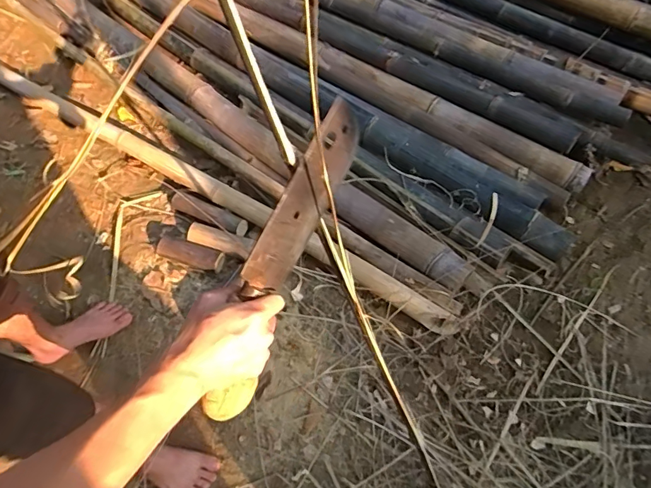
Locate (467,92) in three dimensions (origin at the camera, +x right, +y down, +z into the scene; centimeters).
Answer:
(48.3, -51.7, 157.3)

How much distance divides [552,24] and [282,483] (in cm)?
187.6

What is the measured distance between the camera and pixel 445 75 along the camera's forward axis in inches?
63.47

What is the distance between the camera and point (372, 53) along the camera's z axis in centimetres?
168.6

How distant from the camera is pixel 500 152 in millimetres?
1497

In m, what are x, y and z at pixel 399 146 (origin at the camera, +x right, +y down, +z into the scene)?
(0.233, -0.306, 1.449)

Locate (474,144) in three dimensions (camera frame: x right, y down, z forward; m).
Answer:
(0.490, -0.329, 1.517)

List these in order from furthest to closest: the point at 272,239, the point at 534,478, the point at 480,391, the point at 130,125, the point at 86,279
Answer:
the point at 130,125, the point at 86,279, the point at 480,391, the point at 534,478, the point at 272,239

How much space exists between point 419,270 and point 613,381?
0.563 meters

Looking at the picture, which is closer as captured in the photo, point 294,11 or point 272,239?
point 272,239

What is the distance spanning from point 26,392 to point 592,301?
1.303 metres

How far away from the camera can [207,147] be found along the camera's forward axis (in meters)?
1.509

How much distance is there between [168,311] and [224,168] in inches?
20.28

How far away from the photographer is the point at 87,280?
133.0 centimetres

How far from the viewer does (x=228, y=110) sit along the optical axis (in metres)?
1.590

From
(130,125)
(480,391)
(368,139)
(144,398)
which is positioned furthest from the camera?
(130,125)

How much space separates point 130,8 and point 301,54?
81.7cm

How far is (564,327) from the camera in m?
1.226

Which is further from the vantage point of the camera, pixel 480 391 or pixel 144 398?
pixel 480 391

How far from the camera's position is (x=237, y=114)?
5.184ft

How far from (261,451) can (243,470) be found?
2.24 inches

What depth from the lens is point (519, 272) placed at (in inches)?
51.77
